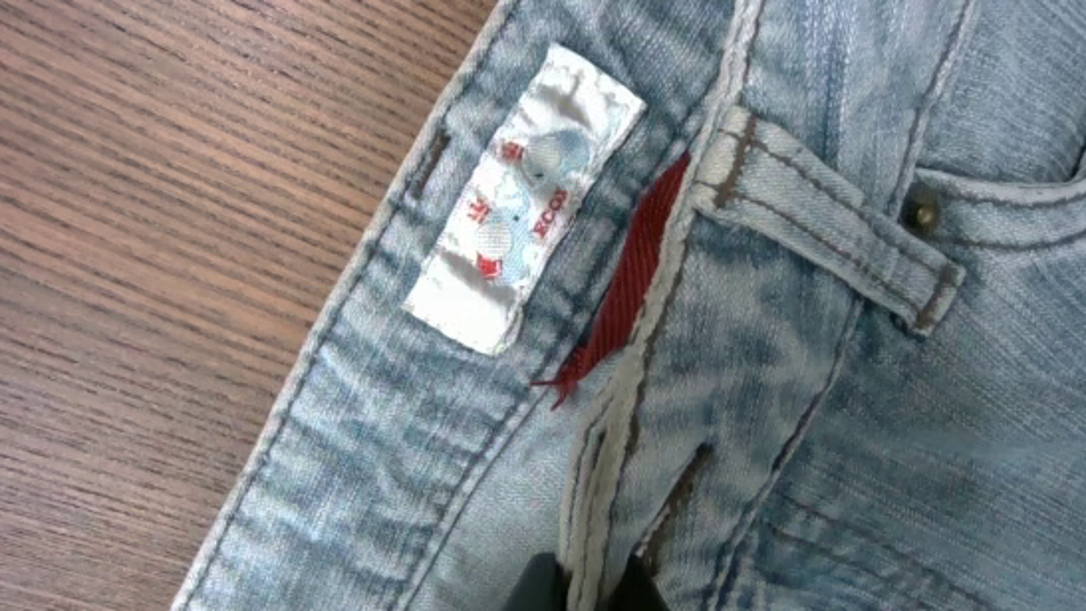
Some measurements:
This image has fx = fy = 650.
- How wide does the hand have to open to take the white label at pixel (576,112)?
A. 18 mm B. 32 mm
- A
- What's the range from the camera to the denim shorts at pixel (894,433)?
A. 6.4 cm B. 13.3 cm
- B
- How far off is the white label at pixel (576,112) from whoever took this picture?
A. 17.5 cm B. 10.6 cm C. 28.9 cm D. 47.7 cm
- B
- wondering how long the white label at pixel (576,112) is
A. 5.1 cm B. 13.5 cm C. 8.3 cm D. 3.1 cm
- A
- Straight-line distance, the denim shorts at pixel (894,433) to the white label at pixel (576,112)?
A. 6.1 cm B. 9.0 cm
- B
